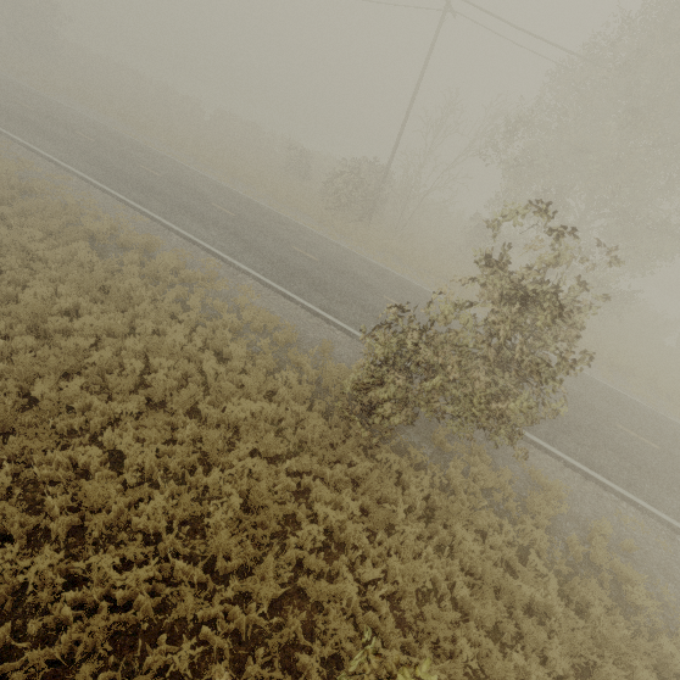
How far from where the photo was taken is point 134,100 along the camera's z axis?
33.8 meters

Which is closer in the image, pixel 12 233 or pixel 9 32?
pixel 12 233

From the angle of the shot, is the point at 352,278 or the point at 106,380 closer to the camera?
the point at 106,380

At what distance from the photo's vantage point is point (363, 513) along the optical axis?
817 cm

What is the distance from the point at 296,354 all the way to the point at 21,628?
809 centimetres

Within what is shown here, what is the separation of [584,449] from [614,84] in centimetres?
1554

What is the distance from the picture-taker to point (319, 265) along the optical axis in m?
17.5

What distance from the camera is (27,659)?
4963mm

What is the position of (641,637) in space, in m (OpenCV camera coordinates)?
(6.19, 6.12, 7.55)

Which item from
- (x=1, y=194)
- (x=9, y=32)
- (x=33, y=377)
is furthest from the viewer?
(x=9, y=32)

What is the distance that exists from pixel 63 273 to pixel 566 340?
44.8 ft

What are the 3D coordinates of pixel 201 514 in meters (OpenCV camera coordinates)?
(-2.55, 3.24, 7.16)

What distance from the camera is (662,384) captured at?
18.4 meters

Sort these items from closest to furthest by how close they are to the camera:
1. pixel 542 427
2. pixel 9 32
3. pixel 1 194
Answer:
1. pixel 542 427
2. pixel 1 194
3. pixel 9 32

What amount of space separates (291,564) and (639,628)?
7.43 m

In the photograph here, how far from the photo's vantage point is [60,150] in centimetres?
1953

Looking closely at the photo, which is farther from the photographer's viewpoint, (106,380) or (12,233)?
(12,233)

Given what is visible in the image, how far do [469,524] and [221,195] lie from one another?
64.4 feet

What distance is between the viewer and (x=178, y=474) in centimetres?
770

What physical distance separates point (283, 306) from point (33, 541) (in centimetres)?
947

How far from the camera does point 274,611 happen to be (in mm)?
6185
